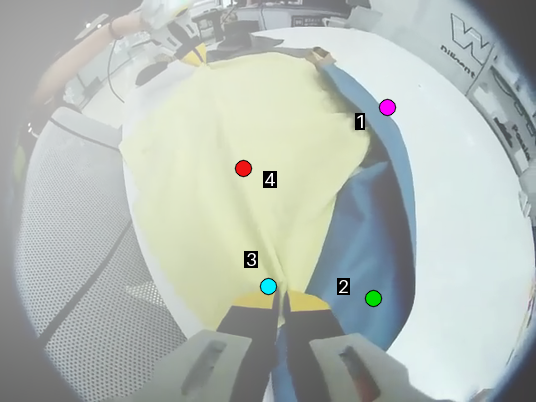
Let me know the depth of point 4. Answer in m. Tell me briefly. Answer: About 0.149 meters from the camera.
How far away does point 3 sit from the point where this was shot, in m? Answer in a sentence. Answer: I'd say 0.118 meters.
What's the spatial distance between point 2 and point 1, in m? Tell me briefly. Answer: Close to 0.249 meters.
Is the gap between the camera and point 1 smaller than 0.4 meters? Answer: Yes.
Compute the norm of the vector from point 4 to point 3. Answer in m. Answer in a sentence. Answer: The distance is about 0.099 meters.
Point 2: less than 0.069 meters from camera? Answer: No.
